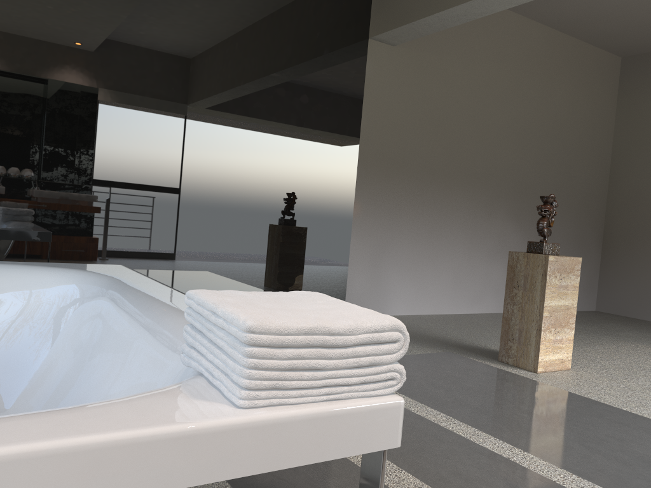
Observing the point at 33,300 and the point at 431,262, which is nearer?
the point at 33,300

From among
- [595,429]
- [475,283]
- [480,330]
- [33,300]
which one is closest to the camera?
[33,300]

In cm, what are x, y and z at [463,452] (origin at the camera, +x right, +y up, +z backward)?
(50, -77, -202)

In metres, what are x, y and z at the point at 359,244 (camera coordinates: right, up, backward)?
(0.29, -0.06, -4.75)

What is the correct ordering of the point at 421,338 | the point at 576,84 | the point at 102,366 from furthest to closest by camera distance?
1. the point at 576,84
2. the point at 421,338
3. the point at 102,366

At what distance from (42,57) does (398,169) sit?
284 centimetres

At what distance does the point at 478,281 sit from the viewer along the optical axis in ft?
18.3

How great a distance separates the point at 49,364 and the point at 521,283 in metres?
2.61

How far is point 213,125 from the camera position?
157 inches

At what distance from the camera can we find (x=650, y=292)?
620 cm

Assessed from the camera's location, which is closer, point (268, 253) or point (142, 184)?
point (142, 184)

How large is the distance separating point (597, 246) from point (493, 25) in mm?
2928

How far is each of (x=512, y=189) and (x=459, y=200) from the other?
758 mm

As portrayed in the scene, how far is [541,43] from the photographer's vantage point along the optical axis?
5.83 metres

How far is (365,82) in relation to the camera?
15.3 ft

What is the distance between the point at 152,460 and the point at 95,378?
3.58 feet

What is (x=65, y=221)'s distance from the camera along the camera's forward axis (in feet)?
11.5

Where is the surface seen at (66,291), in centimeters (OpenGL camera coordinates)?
(-99, -20, -215)

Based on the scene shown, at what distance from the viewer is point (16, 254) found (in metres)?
3.37

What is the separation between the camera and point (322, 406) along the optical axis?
0.85 metres

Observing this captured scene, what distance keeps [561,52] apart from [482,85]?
130cm

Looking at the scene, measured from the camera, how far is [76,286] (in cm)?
214

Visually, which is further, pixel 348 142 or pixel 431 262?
pixel 431 262
